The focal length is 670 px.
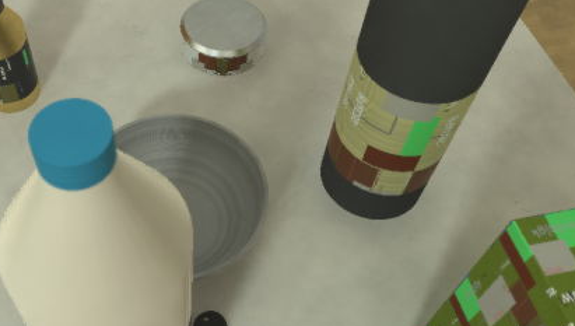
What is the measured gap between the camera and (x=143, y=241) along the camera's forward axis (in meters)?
0.261

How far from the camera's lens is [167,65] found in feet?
2.152

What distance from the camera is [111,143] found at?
22.7 centimetres

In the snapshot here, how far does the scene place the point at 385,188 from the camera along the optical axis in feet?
1.790

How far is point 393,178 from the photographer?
0.534m

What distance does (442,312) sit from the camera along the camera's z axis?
440mm

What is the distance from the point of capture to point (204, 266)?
525 millimetres

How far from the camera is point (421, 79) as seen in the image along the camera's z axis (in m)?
0.441
